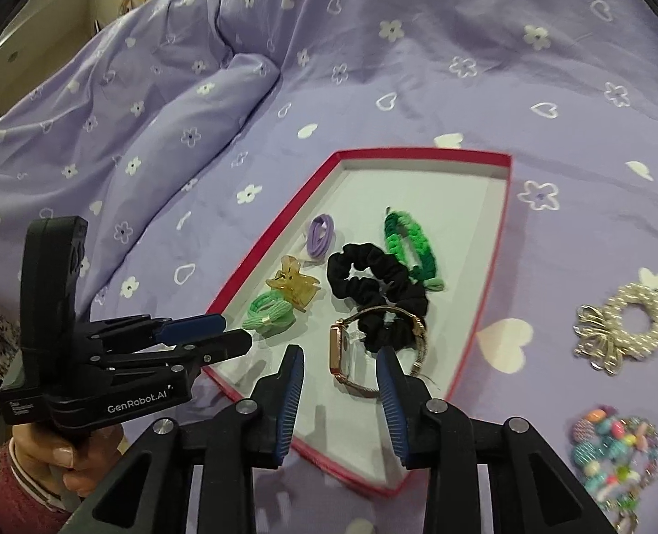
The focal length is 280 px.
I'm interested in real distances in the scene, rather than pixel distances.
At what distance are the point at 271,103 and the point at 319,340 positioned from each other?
0.589 meters

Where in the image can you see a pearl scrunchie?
(628,323)

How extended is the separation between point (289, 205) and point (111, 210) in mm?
452

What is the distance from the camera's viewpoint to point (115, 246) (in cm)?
46.0

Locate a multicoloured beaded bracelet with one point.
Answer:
(614, 451)

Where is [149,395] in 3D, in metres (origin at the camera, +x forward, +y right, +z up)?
(0.102, -0.084, -0.058)

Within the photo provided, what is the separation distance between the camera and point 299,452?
145 mm

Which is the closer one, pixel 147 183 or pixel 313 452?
pixel 313 452

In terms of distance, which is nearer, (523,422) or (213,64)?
(523,422)

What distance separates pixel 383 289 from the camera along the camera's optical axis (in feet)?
0.645

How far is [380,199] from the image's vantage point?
28.3cm

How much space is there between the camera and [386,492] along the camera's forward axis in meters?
0.100

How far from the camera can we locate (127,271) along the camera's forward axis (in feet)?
1.429

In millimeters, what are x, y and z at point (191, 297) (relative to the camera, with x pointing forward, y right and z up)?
(306, -163, -34)

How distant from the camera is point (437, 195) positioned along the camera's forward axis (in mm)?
254

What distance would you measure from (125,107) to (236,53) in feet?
1.144

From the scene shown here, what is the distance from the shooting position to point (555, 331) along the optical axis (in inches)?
5.28

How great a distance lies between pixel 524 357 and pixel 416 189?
0.192 metres

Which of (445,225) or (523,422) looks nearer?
(523,422)
